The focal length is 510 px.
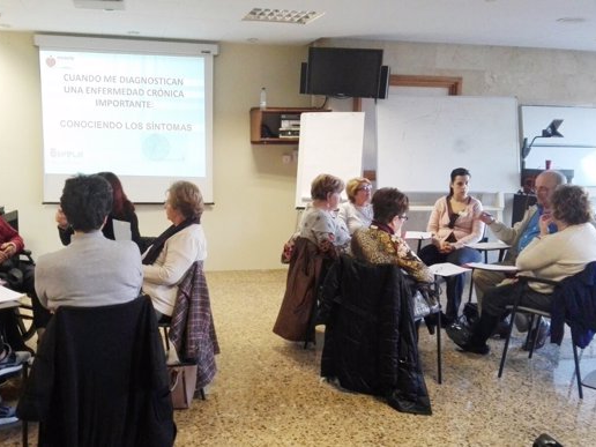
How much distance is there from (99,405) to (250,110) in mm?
4286

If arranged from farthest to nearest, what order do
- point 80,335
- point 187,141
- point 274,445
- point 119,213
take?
point 187,141, point 119,213, point 274,445, point 80,335

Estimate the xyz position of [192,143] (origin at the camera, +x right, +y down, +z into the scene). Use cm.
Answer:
(-114, -86, 546)

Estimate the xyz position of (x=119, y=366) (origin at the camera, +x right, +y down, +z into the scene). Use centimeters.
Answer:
(-62, 50, 174)

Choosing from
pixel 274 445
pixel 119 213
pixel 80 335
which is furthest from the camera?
pixel 119 213

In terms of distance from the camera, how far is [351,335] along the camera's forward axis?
279cm

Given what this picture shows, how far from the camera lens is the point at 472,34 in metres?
5.25

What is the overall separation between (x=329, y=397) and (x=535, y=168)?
4373mm

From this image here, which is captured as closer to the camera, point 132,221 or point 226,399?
point 226,399

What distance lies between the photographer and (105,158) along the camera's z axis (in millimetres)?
5235

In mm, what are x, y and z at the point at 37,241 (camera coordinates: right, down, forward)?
(-2726, 194, 5186)

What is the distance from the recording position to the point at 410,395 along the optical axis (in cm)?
273

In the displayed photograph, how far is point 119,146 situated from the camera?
526 centimetres

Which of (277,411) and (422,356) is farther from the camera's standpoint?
(422,356)

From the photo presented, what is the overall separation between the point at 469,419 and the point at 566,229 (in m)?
1.22

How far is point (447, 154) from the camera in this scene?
5611 mm

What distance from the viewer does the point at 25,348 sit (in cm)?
307

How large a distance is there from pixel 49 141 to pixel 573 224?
462cm

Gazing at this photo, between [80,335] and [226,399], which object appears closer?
[80,335]

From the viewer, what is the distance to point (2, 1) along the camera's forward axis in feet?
12.5

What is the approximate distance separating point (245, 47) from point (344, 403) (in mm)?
4042

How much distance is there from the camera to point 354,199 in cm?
383

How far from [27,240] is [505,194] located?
5.25 metres
